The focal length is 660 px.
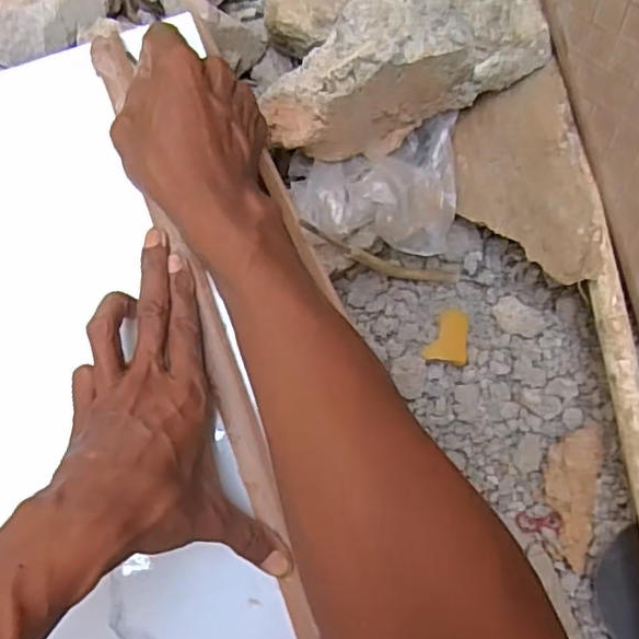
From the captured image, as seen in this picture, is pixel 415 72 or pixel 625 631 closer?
pixel 415 72

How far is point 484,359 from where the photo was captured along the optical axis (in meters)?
0.527

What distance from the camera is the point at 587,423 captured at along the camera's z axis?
498mm

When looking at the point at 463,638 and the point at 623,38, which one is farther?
the point at 623,38

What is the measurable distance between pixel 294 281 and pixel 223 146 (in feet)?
0.306

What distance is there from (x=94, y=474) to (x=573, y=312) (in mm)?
365

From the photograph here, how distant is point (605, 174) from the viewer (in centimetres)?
44.5

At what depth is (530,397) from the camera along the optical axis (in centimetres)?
51.1

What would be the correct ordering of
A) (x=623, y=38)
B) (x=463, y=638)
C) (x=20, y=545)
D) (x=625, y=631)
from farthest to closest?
1. (x=625, y=631)
2. (x=623, y=38)
3. (x=20, y=545)
4. (x=463, y=638)

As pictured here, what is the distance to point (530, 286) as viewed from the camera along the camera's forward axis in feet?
1.725

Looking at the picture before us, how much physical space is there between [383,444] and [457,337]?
0.272m

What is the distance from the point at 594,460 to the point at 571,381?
5.8cm

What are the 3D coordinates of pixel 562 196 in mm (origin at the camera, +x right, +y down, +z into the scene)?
(162, -82, 444)

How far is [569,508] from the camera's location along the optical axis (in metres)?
0.491

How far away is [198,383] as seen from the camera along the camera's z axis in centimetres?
36.7

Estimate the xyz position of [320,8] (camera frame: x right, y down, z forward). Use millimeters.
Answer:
(0, -237, 496)

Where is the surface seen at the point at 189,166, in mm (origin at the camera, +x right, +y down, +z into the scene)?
(-67, -78, 335)

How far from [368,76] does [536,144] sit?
0.130m

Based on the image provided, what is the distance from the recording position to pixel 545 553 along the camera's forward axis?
19.40 inches

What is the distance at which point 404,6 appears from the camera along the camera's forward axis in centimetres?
41.3

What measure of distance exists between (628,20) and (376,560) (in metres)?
0.338

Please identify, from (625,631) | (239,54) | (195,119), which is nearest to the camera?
(195,119)
